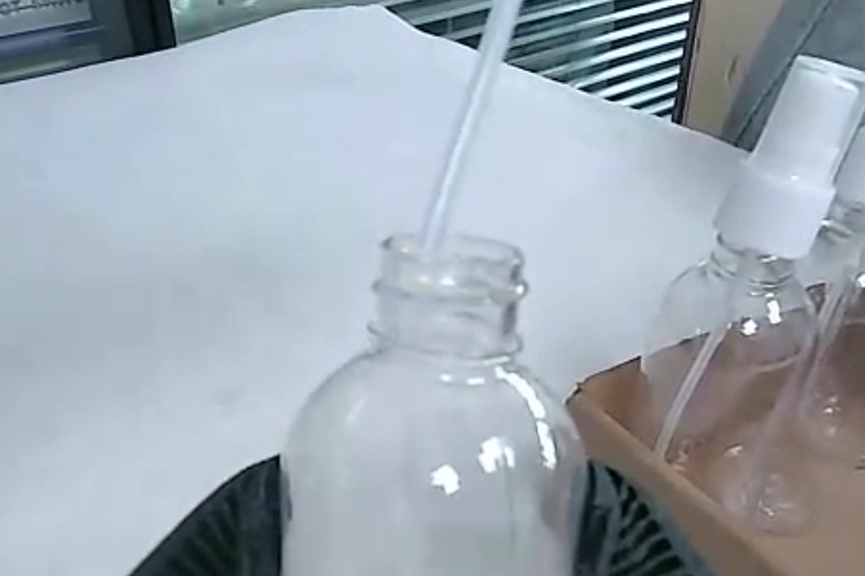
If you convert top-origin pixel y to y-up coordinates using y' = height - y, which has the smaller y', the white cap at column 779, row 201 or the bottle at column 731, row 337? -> The bottle
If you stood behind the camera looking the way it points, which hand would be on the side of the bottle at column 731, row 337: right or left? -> Right
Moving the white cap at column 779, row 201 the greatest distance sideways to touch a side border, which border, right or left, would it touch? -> Left
